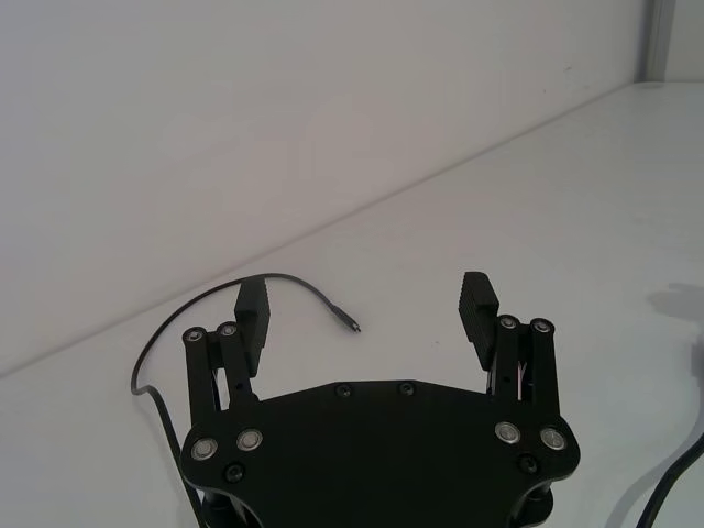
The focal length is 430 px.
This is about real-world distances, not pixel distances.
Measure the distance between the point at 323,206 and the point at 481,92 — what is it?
0.314 meters

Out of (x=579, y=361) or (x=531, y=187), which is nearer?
(x=579, y=361)

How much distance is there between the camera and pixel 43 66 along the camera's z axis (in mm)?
360

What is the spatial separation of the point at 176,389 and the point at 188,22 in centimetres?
34.9

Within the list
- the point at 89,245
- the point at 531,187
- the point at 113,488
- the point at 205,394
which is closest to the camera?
the point at 205,394

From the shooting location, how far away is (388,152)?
621mm

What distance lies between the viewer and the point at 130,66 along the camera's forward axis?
393 mm

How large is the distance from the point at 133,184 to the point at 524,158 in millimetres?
611

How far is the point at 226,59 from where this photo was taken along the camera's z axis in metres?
0.436

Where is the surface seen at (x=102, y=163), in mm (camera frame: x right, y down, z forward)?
(-243, -100, 420)

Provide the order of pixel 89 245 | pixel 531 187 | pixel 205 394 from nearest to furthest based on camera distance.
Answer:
pixel 205 394 → pixel 89 245 → pixel 531 187

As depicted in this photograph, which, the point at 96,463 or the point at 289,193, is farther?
the point at 289,193

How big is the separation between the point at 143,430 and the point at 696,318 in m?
0.512

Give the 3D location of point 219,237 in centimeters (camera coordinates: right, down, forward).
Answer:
(-16.1, -3.5, 53.0)

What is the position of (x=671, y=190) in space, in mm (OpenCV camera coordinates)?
(456, -107, 609)

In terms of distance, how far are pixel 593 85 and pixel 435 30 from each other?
1.574 ft

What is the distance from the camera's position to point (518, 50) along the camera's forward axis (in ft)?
2.281

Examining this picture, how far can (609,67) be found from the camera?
87.1cm

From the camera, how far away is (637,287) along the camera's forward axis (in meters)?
0.444

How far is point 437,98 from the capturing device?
624mm

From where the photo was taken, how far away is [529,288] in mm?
461

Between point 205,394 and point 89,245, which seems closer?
point 205,394

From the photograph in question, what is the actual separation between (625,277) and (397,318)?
0.816 feet
